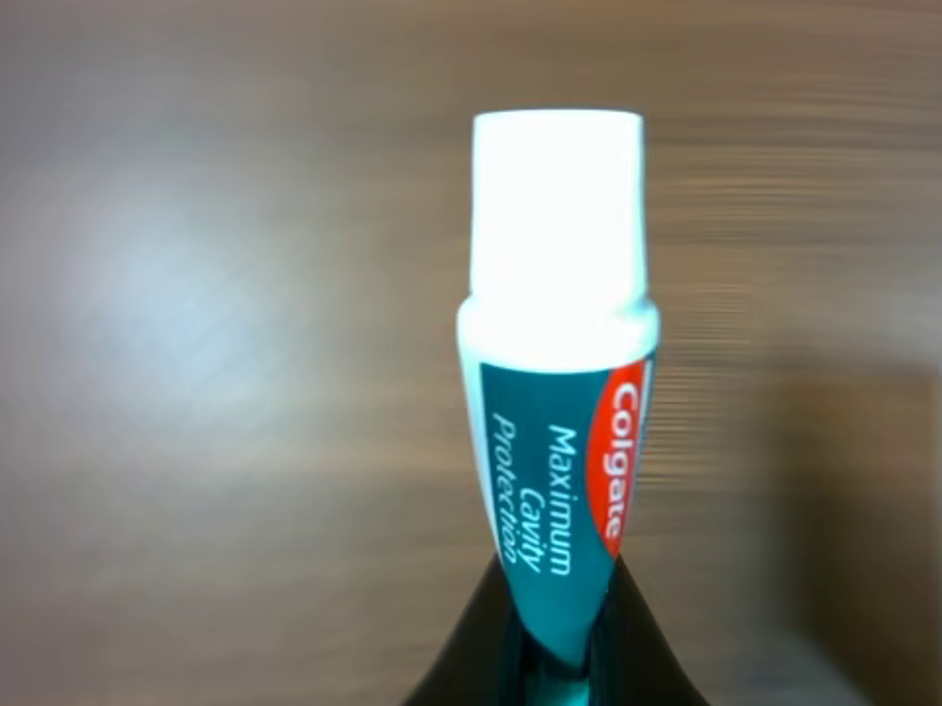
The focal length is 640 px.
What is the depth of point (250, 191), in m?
0.236
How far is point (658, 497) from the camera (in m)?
0.254
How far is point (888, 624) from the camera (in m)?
0.267
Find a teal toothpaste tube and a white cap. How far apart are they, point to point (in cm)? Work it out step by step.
Teal toothpaste tube: pixel (558, 324), depth ≈ 6.1 cm
White cap: pixel (558, 157), depth ≈ 6.0 cm
Gap across the image ≈ 1.6 cm
Depth gap = 6.1 - 6.0 = 0.1 cm
Distance = √(gap across the image² + depth gap²) = √(1.6² + 0.1²) = 1.6 cm
